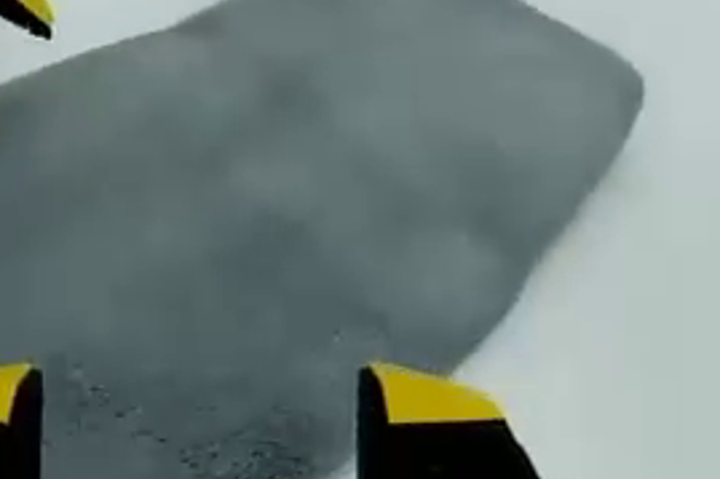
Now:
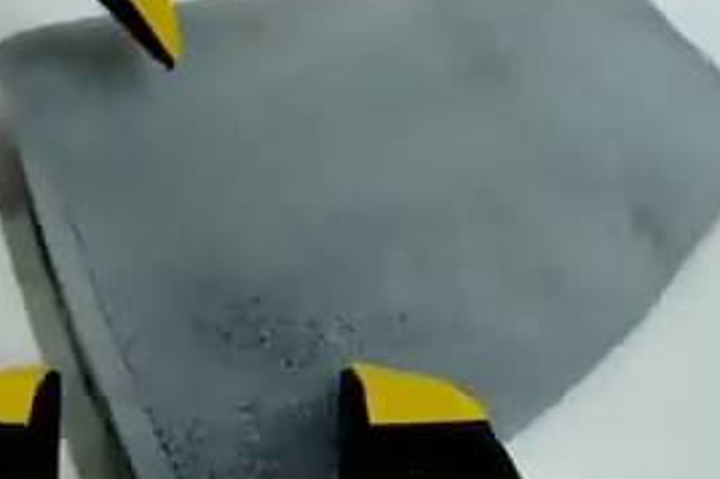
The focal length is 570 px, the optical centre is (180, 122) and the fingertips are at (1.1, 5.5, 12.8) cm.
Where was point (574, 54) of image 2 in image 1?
[409, 61]
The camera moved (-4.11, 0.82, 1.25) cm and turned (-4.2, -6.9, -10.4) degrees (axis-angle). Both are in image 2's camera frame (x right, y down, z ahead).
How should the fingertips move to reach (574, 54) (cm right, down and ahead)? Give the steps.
Match in image 1: (409, 61)
Lens distortion: too large to triangulate
Depth ≈ 22.5 cm
Right of the camera ≈ 19.0 cm
Down from the camera ≈ -3.3 cm
From the fingertips = (right, down, depth) - fingertips = (19.0, -3.3, 22.5) - (1.1, 5.5, 12.8) = (17.9, -8.8, 9.7) cm
If I closed now, would that point be between the fingertips? no
